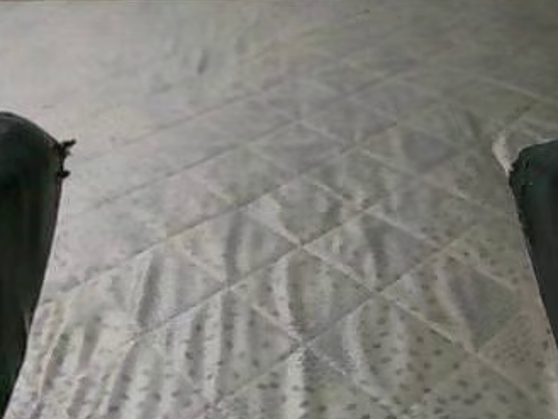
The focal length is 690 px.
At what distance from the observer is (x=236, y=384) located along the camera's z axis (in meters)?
0.57

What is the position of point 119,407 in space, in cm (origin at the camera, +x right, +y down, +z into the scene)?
(-12.4, 15.3, 55.0)

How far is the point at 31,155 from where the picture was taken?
0.09 m

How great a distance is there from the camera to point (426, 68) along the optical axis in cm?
103.1

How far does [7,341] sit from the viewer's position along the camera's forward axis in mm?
81

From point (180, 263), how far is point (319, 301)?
0.463ft

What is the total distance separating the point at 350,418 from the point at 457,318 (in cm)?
14.8

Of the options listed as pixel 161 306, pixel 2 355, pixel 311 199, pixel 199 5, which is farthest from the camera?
pixel 199 5

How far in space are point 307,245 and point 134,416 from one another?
0.25m

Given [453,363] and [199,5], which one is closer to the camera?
[453,363]

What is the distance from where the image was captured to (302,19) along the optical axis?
46.88 inches

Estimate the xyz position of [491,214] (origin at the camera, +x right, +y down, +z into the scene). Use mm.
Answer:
(224, 4, 755)

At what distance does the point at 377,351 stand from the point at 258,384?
105 mm

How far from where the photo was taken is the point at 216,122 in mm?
904

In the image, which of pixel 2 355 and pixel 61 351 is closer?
pixel 2 355

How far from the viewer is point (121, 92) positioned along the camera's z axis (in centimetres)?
97.0

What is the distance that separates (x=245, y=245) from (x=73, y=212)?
19.6 cm

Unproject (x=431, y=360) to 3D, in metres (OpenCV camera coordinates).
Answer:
(0.124, 0.122, 0.596)

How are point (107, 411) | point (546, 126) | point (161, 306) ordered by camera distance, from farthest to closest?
point (546, 126) → point (161, 306) → point (107, 411)

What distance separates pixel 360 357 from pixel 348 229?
0.17m

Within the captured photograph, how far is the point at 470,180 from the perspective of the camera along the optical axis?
2.633 feet

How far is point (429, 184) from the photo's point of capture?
79.9cm
